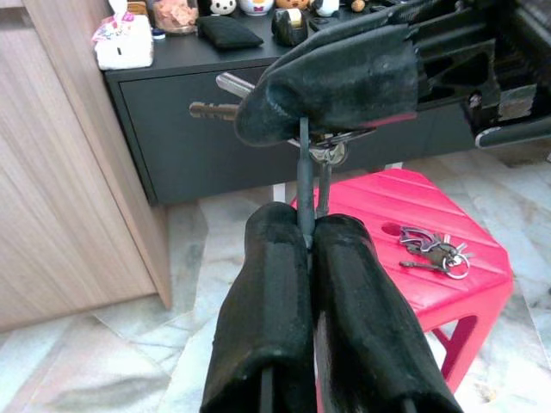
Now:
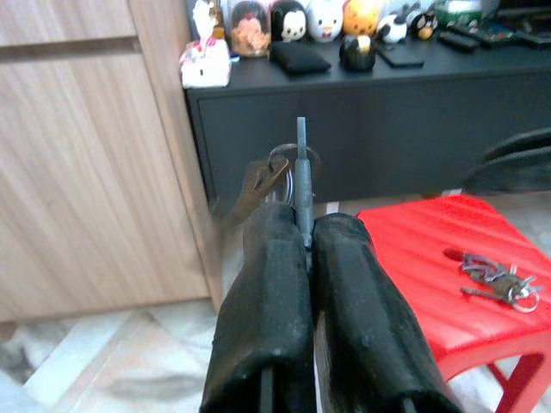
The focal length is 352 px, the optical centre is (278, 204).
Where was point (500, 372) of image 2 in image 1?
[443, 334]
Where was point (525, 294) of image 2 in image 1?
[457, 262]
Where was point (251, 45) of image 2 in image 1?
[177, 20]
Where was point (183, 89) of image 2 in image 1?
[101, 71]
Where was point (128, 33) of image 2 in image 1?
[12, 4]
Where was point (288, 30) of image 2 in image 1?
[217, 4]
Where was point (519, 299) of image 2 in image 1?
[452, 267]
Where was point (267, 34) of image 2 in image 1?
[193, 9]
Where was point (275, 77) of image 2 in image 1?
[205, 54]
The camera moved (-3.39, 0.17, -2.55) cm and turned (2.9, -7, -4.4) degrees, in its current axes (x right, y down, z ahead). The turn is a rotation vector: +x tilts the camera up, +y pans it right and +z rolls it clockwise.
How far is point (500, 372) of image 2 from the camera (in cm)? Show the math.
Same point in image 1: (443, 334)
Lens distortion: small
Without the rotation = (443, 334) rotated by (-2.9, 7, 4.4) degrees = (491, 380)
Disparity in x = 491 - 500 = -9 px, too small to triangulate
Estimated depth ≈ 67.3 cm
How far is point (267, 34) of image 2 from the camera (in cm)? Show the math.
Same point in image 1: (193, 9)
Lens distortion: small
Without the rotation = (193, 9) rotated by (-2.9, 7, 4.4) degrees = (253, 31)
Disparity in x = 253 - 267 = -14 px
Pixels from centre = 253 - 278 = -25 px
Depth = (focal length * move right - pixels from centre * move ahead) / disparity = (352 * (-3.39) - (-25) * (-2.55)) / (-14) = (-1193.28 - 63.75) / (-14) = -1257.03 / (-14) = 89.8 cm
